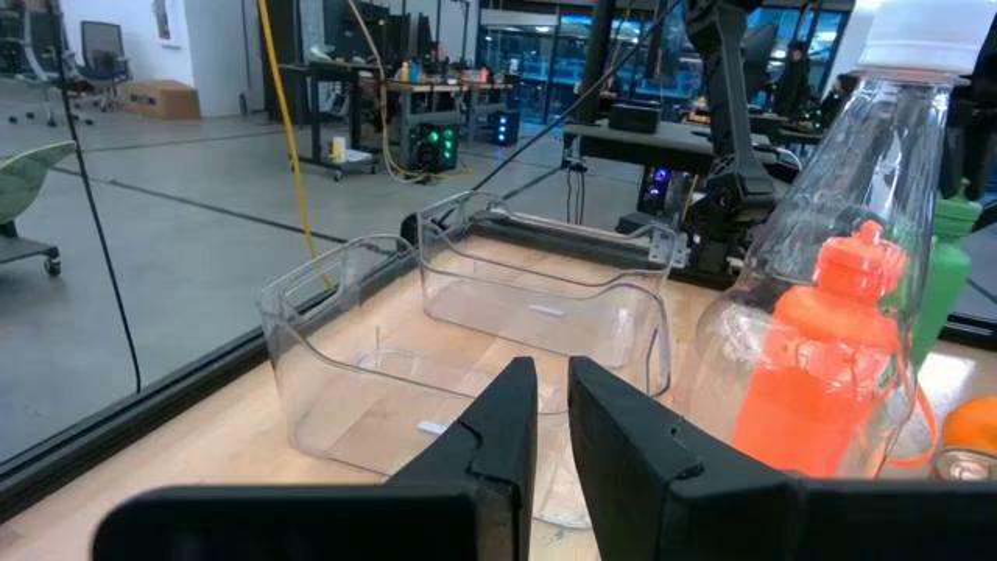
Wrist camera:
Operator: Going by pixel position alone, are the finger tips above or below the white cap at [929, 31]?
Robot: Below
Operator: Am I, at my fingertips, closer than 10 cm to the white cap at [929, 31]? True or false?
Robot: False
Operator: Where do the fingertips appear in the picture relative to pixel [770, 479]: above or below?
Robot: Above
